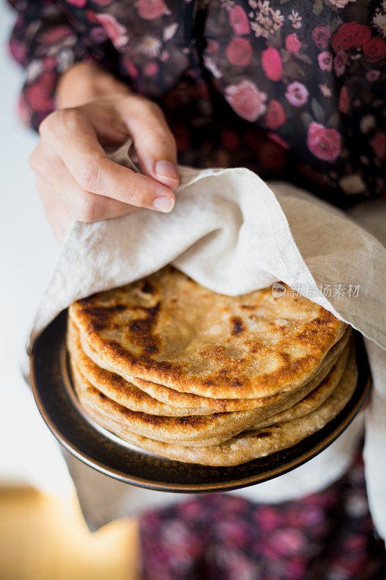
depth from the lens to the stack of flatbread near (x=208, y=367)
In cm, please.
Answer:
38.3
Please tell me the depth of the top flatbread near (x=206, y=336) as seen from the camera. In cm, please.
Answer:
41.4
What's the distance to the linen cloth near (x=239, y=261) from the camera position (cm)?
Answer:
41.3
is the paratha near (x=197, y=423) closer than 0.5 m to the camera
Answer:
yes
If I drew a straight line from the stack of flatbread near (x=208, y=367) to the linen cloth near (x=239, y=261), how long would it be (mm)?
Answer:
74
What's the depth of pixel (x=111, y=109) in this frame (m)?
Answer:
0.459
